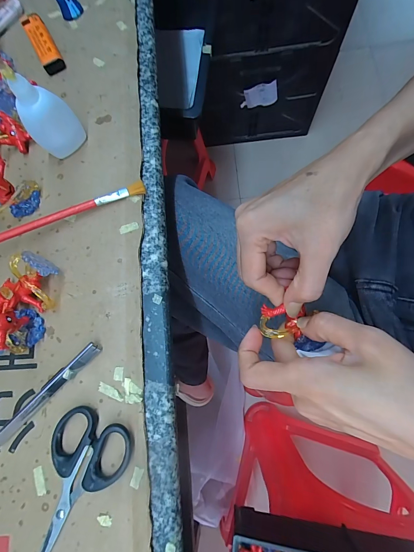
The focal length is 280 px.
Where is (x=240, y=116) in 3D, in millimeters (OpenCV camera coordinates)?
(118, -556, 985)

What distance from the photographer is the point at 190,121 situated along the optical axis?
498mm

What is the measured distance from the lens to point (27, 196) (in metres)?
0.289

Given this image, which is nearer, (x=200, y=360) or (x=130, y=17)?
(x=130, y=17)

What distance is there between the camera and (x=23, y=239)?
28.4 centimetres

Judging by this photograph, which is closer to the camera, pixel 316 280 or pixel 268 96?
pixel 316 280

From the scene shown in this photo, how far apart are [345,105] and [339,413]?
134.3 cm

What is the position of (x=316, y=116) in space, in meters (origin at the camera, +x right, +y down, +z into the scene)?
(0.420, -0.611, 1.082)

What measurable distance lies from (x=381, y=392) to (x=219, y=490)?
3.023 feet

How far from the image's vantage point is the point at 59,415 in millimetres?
243

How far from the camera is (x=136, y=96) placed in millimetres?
310

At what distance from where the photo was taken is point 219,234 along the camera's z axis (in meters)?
0.334

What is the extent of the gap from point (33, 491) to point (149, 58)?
453 millimetres

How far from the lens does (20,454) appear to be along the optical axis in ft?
0.788

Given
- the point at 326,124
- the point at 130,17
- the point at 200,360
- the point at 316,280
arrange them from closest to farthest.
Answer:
1. the point at 316,280
2. the point at 130,17
3. the point at 200,360
4. the point at 326,124

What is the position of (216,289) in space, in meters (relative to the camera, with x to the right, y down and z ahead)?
(0.011, 0.017, 0.342)

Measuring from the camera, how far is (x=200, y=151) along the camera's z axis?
0.968 meters

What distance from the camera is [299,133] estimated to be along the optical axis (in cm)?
109.2

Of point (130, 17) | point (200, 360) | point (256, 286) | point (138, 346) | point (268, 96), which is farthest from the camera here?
point (268, 96)

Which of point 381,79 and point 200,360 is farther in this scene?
point 381,79

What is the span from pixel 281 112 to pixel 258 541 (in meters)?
1.118

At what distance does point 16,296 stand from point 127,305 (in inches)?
4.00

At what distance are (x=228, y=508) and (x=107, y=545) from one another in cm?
81.6
